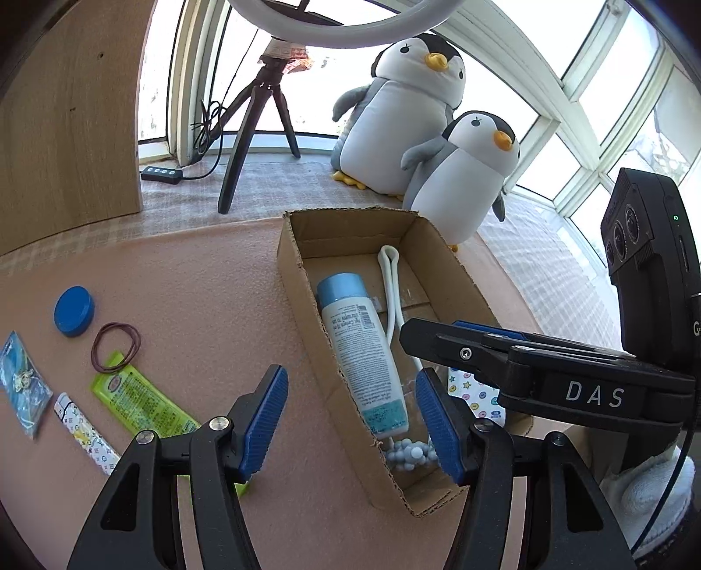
Q: Is point (316,413) in excess of 20 in from the lens?
[a] No
[b] Yes
A: a
Q: Is point (185,289) in excess of 19 in from the lens?
[a] Yes
[b] No
A: b
Q: Is point (323,92) in excess of 20 in from the lens?
[a] Yes
[b] No
A: b
Q: Is point (305,121) in excess of 9 in from the lens?
[a] No
[b] Yes
A: b
Q: Is point (229,112) in excess of 17 in from the lens?
[a] Yes
[b] No
A: b
Q: Is point (465,374) in excess of 4.3 in from the lens?
[a] No
[b] Yes
A: b
